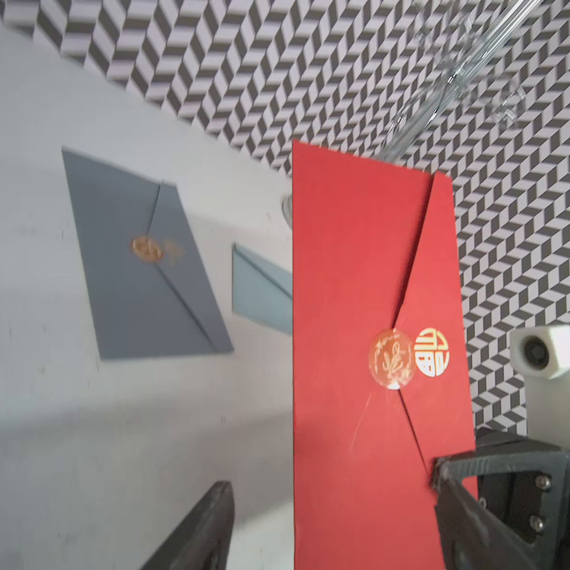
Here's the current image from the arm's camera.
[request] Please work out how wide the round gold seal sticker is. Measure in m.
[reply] 0.026 m
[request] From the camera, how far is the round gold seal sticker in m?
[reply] 0.173 m
